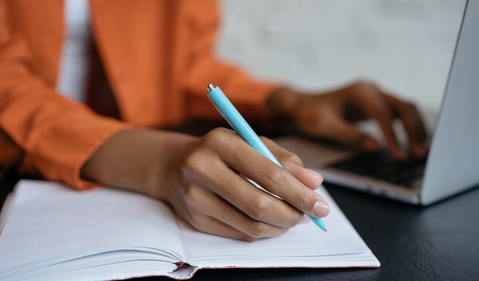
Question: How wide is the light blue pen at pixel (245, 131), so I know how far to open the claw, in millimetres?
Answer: About 9 millimetres.

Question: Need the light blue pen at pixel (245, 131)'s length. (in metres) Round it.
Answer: About 0.14 metres.

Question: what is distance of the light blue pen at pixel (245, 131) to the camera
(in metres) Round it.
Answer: About 0.43 metres.

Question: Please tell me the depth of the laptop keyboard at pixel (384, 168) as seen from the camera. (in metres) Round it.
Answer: About 0.59 metres.

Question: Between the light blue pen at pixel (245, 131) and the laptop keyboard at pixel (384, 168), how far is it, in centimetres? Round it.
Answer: About 22 centimetres.

